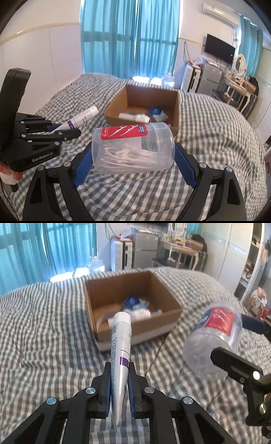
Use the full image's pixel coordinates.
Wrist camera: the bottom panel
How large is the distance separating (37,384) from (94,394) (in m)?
0.257

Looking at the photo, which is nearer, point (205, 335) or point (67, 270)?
point (205, 335)

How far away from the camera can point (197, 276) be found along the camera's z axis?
18.97 inches

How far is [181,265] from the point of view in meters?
1.592

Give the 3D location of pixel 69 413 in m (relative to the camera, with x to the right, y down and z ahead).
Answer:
(-0.034, 0.044, 0.052)

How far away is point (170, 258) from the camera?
1723 mm

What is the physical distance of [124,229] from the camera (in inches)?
66.24

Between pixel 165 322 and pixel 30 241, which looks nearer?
pixel 165 322

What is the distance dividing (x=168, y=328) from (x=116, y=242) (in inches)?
72.17

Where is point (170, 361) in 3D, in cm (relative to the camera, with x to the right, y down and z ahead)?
(9.3, 7.1, 31.7)

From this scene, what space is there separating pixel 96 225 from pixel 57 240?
2.307ft

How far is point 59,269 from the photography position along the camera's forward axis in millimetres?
1820

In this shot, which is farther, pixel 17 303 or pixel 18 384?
pixel 17 303

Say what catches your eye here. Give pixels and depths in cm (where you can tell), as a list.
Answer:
- small fridge (145,247): 172.5 cm
- dressing table (181,247)
- cardboard box (167,318): 29.7 cm
- wardrobe (226,242)

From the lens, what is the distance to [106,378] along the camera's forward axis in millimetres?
93

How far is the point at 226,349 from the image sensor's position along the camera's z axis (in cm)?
9.1

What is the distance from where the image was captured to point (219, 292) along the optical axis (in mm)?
430

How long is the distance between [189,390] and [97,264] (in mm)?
1747
